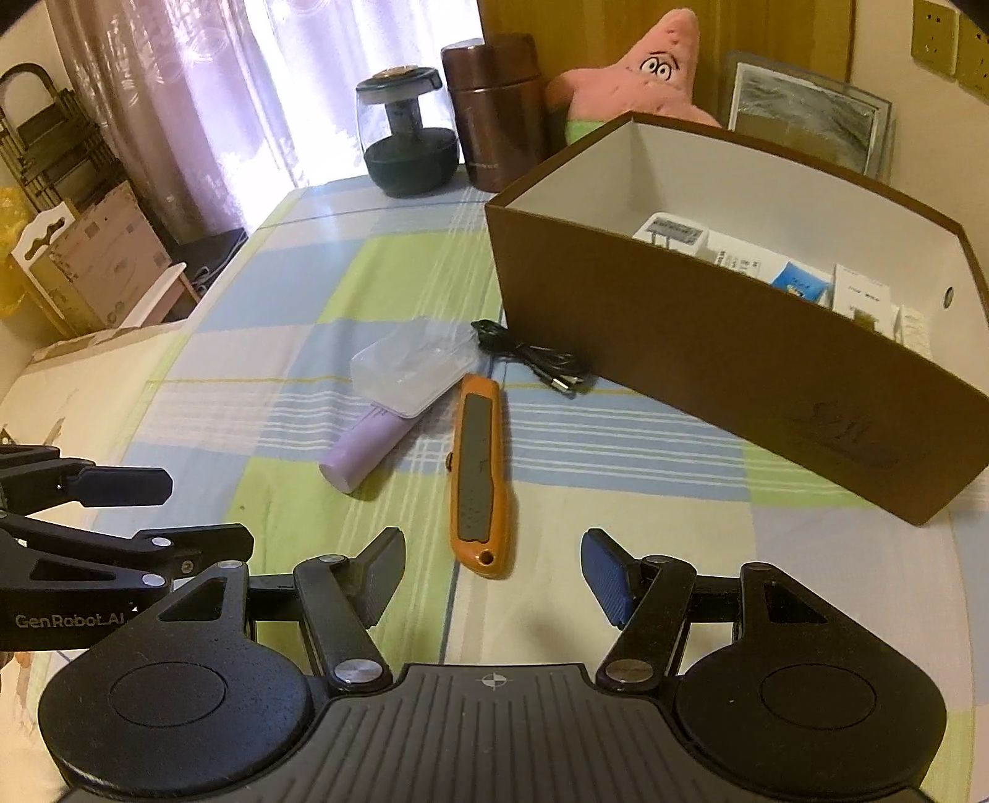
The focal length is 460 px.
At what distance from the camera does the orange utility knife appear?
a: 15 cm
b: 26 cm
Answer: b
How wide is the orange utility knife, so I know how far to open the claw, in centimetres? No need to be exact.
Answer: 3 cm
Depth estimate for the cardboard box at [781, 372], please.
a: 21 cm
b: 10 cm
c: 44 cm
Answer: a
